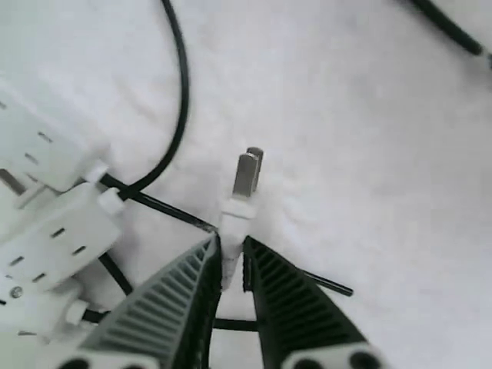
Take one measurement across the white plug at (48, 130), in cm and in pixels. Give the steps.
Real size ≈ 3.4 cm
Opposite edges: (20, 172), (66, 105)
Size in the image = sqrt((66 - 20)^2 + (172 - 105)^2) = 81 px
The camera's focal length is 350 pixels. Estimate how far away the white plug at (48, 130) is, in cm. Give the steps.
Distance = focal length * real size / size in the image = 350 * 3.4 / 81 = 14.7 cm
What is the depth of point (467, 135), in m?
0.143
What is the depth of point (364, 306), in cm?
17.7
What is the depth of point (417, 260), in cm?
16.6
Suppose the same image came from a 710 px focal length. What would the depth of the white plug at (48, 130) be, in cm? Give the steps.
Distance = focal length * real size / size in the image = 710 * 3.4 / 81 = 29.8 cm
